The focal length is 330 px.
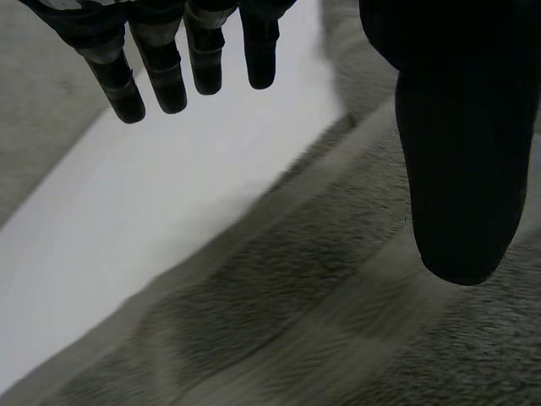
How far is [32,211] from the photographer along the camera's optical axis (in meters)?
0.496

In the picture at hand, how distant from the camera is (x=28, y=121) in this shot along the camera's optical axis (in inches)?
20.95

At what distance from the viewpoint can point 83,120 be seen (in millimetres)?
602

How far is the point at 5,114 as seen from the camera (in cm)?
50.8

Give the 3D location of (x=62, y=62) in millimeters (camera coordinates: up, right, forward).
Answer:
(251, -363, 574)

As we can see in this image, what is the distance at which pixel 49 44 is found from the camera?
55.6 centimetres

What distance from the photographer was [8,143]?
511 millimetres

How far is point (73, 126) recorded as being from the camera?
588mm

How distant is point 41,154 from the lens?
548mm

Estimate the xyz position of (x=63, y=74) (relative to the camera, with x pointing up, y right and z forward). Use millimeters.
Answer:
(229, -363, 575)

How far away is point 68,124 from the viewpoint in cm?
58.2

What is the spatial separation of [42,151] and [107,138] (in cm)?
12.0

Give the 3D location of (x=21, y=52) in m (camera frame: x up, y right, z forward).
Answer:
(0.245, -0.398, 0.525)
